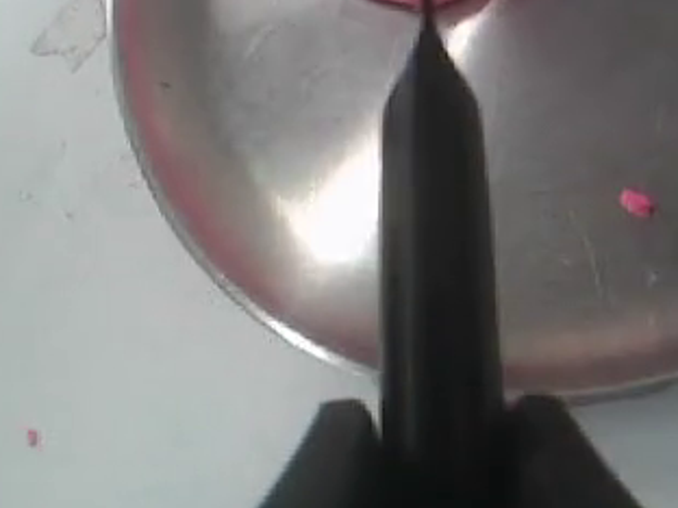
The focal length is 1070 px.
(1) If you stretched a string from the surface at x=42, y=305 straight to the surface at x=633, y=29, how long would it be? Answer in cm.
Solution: approx 19.7 cm
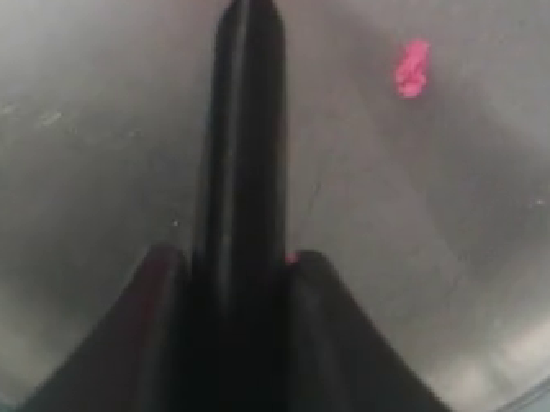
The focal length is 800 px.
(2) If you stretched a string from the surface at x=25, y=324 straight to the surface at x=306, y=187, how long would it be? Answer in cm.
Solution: approx 7.7 cm
